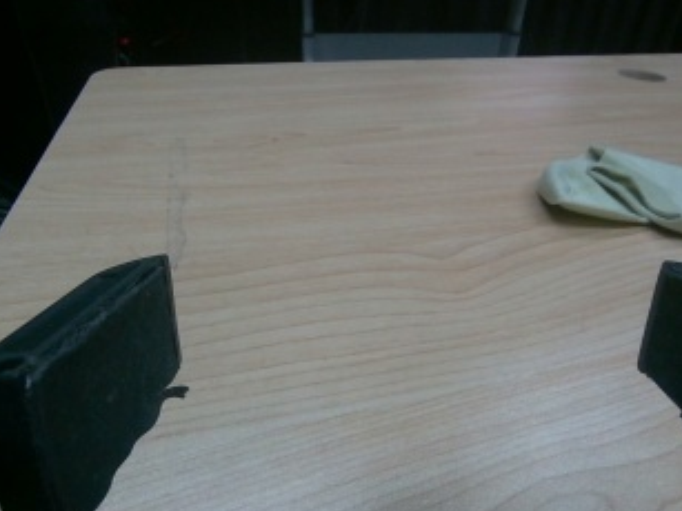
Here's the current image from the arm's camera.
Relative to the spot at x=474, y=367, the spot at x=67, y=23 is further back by 93.2 cm.
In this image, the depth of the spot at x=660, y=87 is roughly 47.9 cm.
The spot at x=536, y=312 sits 19.3 cm from the camera.
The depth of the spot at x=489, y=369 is 16.8 cm.
